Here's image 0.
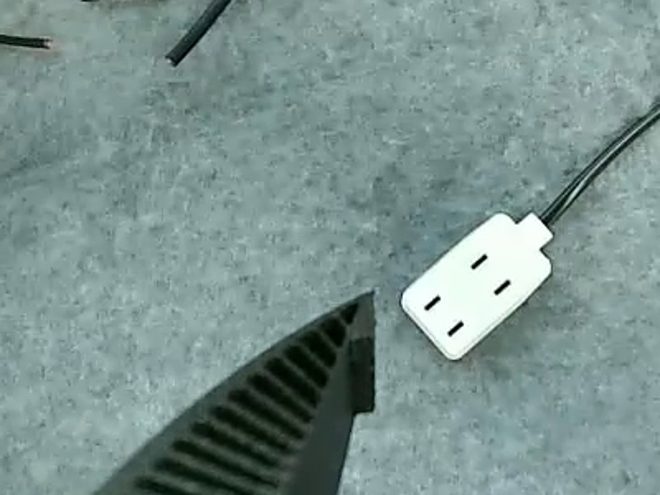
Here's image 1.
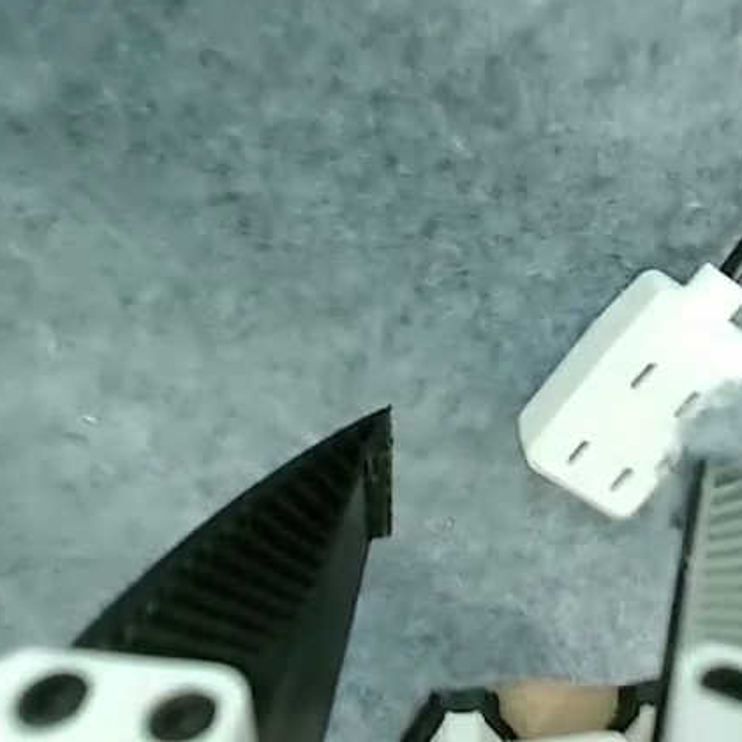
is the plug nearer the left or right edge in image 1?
Right.
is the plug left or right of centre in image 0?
Right.
